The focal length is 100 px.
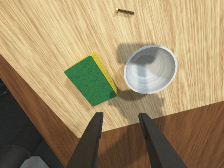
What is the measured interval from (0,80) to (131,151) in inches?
57.46

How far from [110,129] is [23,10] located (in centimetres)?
32.2

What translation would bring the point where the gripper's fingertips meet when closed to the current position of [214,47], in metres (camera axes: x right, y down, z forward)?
(0.173, -0.098, 0.070)

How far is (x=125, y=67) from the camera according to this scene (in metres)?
0.17

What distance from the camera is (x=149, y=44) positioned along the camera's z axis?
0.602ft

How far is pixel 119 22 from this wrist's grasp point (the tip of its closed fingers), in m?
0.15

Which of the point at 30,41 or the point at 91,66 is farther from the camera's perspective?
the point at 30,41

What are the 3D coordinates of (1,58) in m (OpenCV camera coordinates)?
(-0.231, -0.054, 0.210)

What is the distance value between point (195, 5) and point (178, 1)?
1.10 inches

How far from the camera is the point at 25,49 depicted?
199 mm

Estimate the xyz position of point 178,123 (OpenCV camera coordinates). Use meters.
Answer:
(0.180, 0.107, 0.273)

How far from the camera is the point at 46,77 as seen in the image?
22.6cm

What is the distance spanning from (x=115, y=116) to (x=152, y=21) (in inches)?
8.96

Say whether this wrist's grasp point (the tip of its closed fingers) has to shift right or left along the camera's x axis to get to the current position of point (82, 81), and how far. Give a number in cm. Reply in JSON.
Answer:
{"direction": "left", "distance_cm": 6.2}

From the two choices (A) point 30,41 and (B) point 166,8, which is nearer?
(B) point 166,8

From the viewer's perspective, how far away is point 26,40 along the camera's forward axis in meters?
0.19

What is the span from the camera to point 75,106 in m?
0.26

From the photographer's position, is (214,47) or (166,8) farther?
(214,47)

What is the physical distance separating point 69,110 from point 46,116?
0.250ft

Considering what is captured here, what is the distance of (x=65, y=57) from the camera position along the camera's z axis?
0.665 feet

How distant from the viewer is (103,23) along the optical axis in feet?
0.56

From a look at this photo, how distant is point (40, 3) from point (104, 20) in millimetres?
106

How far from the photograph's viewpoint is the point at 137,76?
0.21 m

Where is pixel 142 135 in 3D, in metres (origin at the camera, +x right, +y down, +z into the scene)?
(0.094, 0.158, 0.305)
